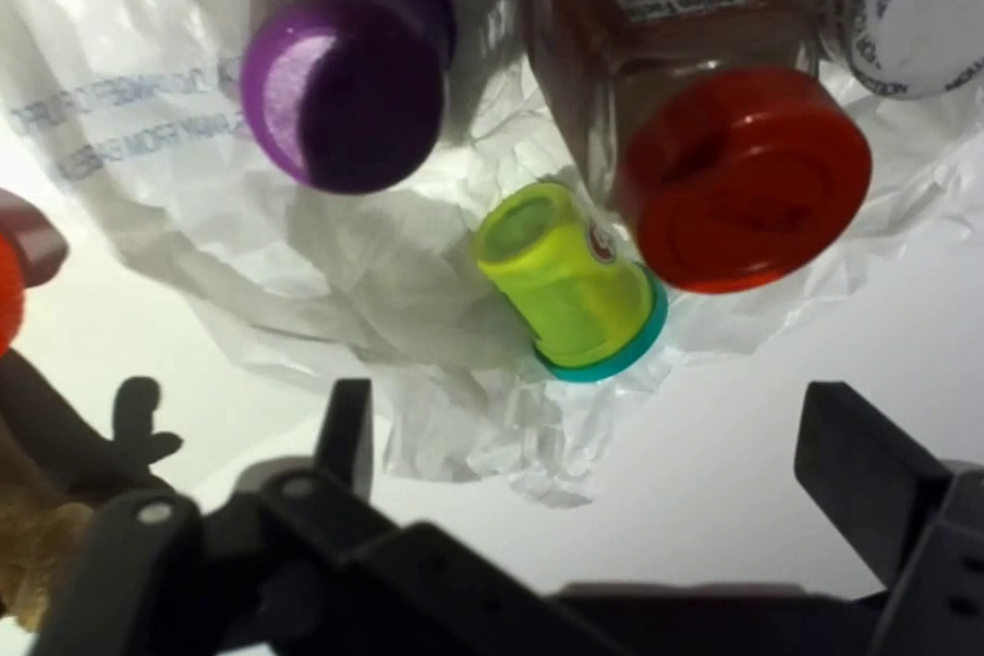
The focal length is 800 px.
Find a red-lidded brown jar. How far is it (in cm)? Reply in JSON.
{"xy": [713, 138], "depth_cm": 13.6}
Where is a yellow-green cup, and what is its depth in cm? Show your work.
Location: (587, 296)
Edges: (492, 212), (636, 359)
Size in the image = sqrt((636 - 492)^2 + (359 - 212)^2) = 206 px
True size: about 6.8 cm
Depth = focal length * true size / size in the image = 800 * 6.8 / 206 = 26.4 cm
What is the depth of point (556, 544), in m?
0.475
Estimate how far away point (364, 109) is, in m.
0.171
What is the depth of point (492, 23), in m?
0.219
